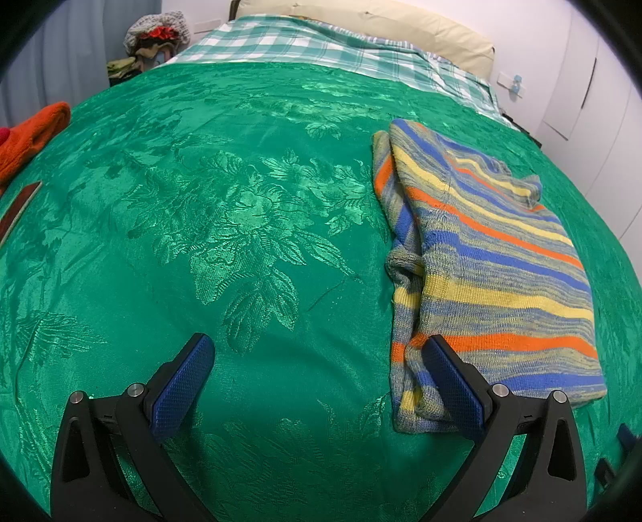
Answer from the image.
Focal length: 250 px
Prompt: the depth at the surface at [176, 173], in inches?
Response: Its depth is about 6.1 in.

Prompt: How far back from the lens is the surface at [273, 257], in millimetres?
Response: Maybe 122 mm.

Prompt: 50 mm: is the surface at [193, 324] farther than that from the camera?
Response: yep

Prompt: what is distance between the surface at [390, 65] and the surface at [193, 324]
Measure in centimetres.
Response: It comes to 128.5 cm.

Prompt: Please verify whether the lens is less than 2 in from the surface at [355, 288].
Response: nope

